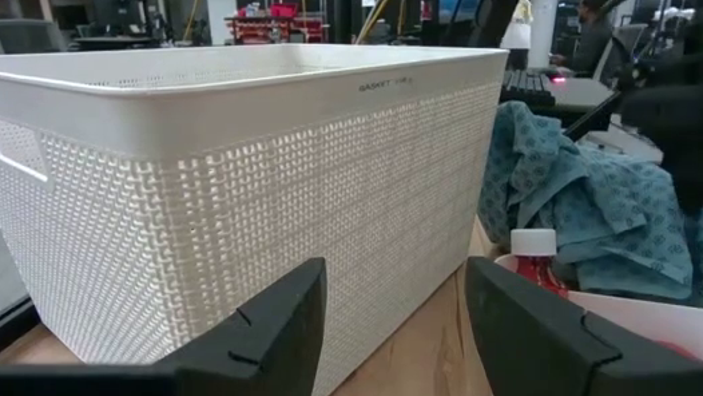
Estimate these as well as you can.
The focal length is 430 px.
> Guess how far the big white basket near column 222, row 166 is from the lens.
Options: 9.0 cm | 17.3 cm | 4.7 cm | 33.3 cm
17.3 cm
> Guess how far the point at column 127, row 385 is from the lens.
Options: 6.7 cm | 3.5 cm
3.5 cm
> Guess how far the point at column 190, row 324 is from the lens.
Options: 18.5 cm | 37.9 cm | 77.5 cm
18.5 cm
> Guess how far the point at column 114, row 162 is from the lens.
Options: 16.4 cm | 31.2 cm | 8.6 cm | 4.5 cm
16.4 cm
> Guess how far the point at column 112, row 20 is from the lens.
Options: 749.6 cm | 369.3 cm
369.3 cm
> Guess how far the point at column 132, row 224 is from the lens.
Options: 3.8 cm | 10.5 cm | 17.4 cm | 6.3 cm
17.4 cm
